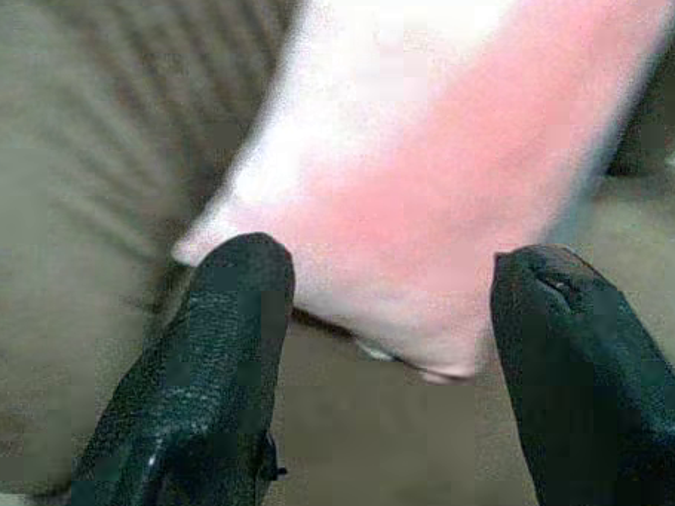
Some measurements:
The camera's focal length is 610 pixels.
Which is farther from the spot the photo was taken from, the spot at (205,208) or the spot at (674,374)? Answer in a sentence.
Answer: The farther one is the spot at (205,208).
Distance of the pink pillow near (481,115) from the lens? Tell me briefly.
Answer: 43 cm.
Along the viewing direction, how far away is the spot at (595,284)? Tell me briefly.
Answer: About 8 cm from the camera.
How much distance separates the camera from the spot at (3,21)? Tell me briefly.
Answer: Around 49 cm.
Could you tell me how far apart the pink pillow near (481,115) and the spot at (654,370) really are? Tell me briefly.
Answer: About 39 cm apart.
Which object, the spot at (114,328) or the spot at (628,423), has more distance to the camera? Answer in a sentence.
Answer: The spot at (114,328) lies farther out.
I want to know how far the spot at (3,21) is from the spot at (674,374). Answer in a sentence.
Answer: I'd say 57 cm.
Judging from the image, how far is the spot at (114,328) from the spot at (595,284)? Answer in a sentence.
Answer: The distance is about 50 cm.
